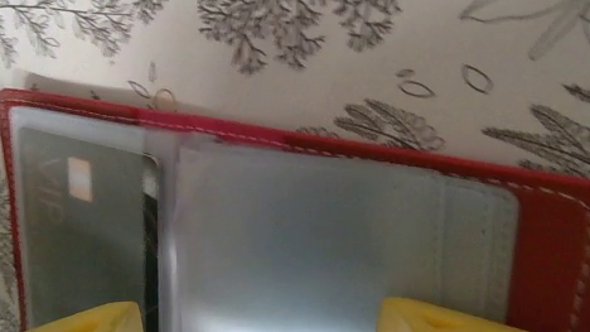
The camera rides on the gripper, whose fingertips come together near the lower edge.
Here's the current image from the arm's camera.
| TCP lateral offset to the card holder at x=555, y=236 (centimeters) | 4.6 right |
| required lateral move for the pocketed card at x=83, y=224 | left |
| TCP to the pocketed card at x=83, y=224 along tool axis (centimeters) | 4.3 |
